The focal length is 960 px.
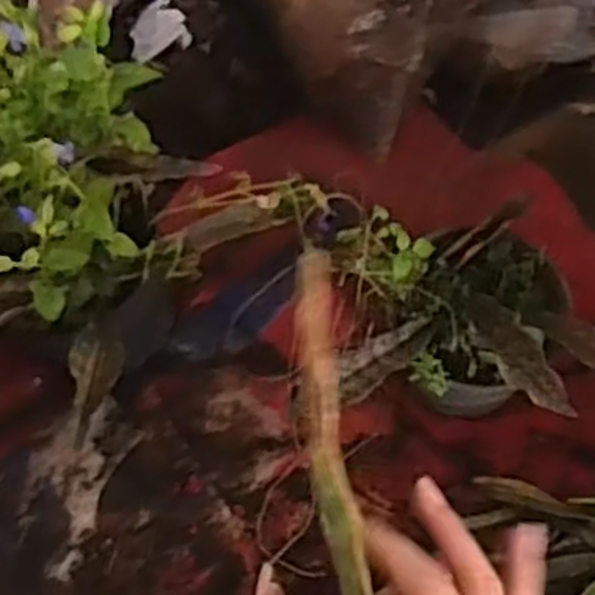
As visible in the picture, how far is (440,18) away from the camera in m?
0.897

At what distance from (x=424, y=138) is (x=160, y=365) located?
1.028 feet

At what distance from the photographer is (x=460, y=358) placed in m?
0.682

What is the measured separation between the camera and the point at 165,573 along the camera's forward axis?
716mm

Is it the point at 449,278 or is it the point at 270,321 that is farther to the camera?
the point at 270,321

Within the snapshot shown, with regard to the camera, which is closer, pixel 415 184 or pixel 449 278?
pixel 449 278

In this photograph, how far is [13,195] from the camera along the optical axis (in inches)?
25.67

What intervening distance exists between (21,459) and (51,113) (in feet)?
0.873

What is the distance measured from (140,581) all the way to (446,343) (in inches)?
11.56

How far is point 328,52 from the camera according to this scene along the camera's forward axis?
2.877ft

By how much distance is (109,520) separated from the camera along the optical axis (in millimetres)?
733

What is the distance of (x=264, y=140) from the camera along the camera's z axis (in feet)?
2.895

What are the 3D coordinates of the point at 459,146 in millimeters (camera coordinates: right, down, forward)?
(145, -131, 888)

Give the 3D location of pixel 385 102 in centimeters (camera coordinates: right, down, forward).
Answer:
(7.9, -16.9, 89.1)

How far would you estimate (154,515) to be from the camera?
0.737m

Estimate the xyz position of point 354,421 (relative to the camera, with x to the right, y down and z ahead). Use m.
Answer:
(0.045, 0.100, 0.757)

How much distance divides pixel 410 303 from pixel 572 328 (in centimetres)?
11.6

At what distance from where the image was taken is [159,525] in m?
0.734

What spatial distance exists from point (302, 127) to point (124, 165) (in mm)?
290

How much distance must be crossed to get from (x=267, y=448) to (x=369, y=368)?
0.145 m
